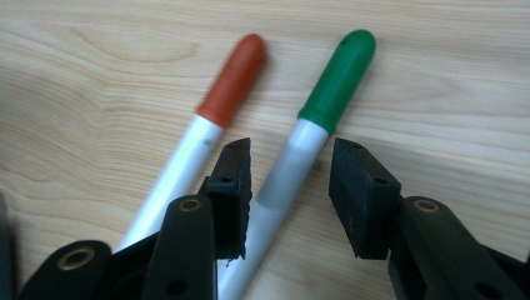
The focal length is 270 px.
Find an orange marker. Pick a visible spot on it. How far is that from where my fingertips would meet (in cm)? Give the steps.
Where the fingertips would meet: pixel (285, 165), depth: about 11.2 cm
Orange marker: pixel (238, 75), depth: about 12.4 cm
Ahead = object depth - fingertip depth = 12.4 - 11.2 = 1.2 cm
Right of the fingertips: about -2.1 cm
Down from the fingertips: about -4.0 cm
Straight-line distance = sqrt(ahead^2 + right^2 + down^2) = sqrt(1.2^2 + (-2.1)^2 + (-4.0)^2) = 4.7 cm
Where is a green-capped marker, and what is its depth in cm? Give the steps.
Position in the image: (324, 108)
Edge pixels: (316, 123), (366, 30)
Size in pixels = sqrt((366 - 316)^2 + (123 - 30)^2) = 106 px
True size: about 4.6 cm
Depth = focal length * true size / size in pixels = 270 * 4.6 / 106 = 11.7 cm
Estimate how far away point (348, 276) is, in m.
0.109
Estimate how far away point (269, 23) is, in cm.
14.2
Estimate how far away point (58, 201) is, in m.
0.153
